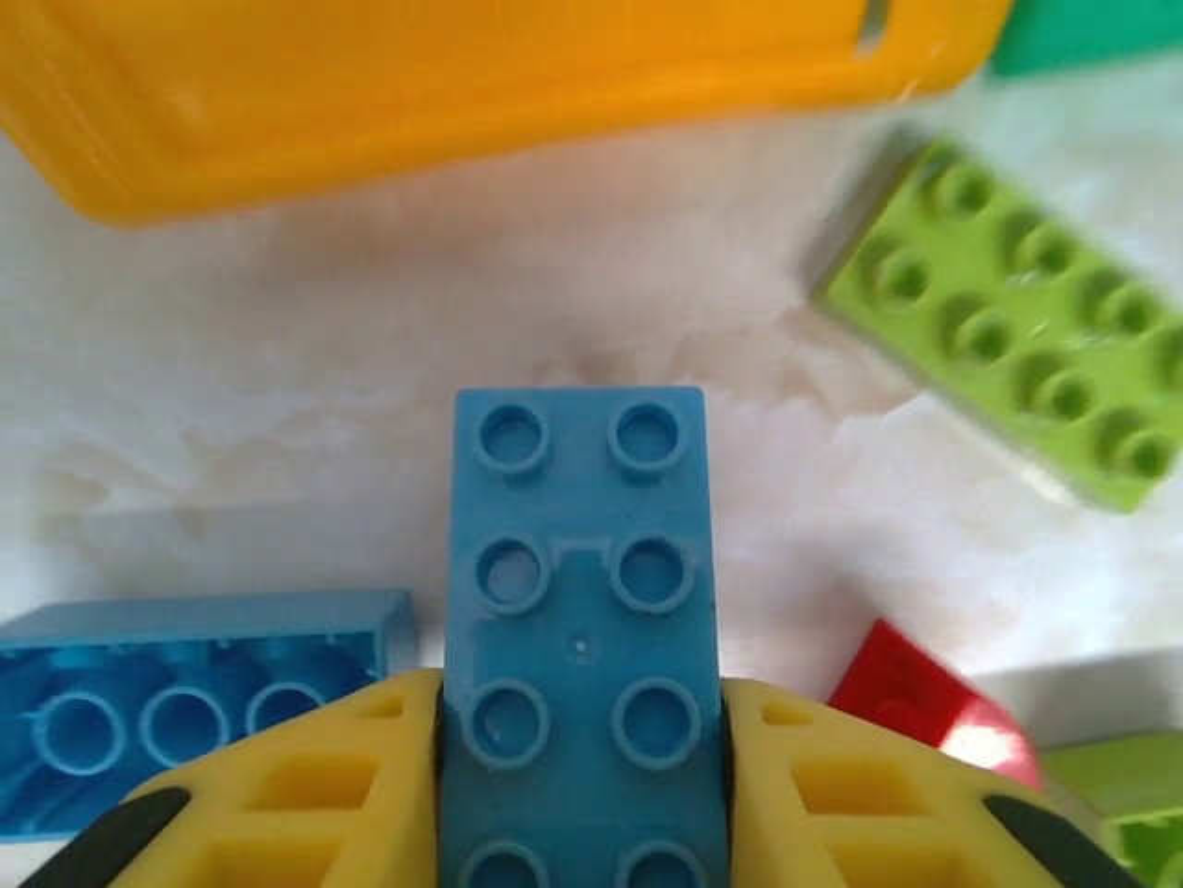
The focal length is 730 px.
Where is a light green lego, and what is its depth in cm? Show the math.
Pixel: (1012, 315)
Edge pixels: (971, 411), (1090, 246)
Span in pixels = √((1090 − 971)² + (411 − 246)²) = 203 px
Physical span ≈ 3.1 cm
Depth = focal length × physical span ÷ span in pixels = 730 × 3.1 ÷ 203 = 11.1 cm
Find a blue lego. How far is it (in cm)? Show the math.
Pixel: (581, 781)
Edge pixels: (446, 638), (716, 638)
Span in pixels = 716 − 446 = 270 px
Physical span ≈ 3.0 cm
Depth = focal length × physical span ÷ span in pixels = 730 × 3.0 ÷ 270 = 8.1 cm
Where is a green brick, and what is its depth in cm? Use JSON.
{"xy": [1048, 36], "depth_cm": 8.5}
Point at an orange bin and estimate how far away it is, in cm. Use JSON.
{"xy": [158, 110], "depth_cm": 8.4}
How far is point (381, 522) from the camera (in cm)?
12.8
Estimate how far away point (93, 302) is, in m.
0.124
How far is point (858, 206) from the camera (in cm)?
12.3
